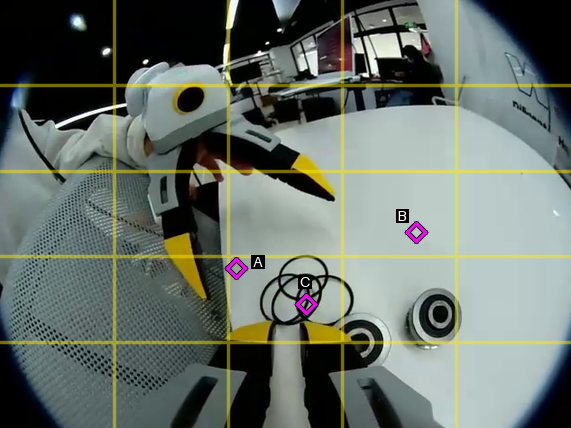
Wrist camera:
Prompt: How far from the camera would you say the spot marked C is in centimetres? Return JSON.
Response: {"answer_cm": 13.4}

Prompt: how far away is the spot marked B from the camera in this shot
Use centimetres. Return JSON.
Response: {"answer_cm": 15.3}

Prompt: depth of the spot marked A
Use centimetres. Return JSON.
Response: {"answer_cm": 17.9}

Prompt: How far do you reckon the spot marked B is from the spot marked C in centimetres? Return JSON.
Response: {"answer_cm": 12.5}

